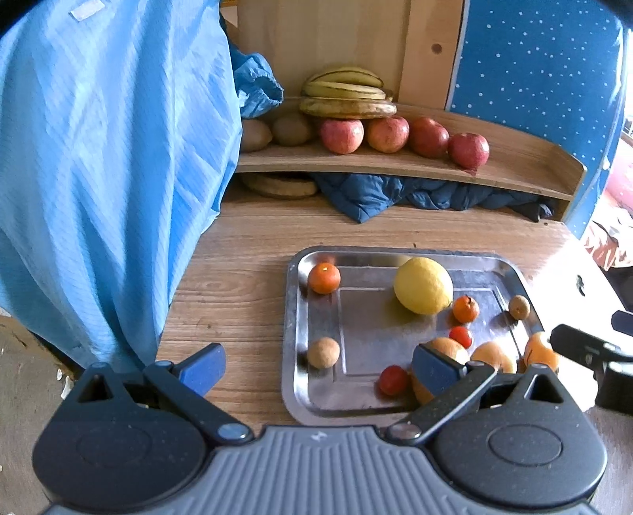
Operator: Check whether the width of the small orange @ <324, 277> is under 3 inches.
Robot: Yep
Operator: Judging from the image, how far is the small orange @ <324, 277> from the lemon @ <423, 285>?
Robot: Approx. 4 inches
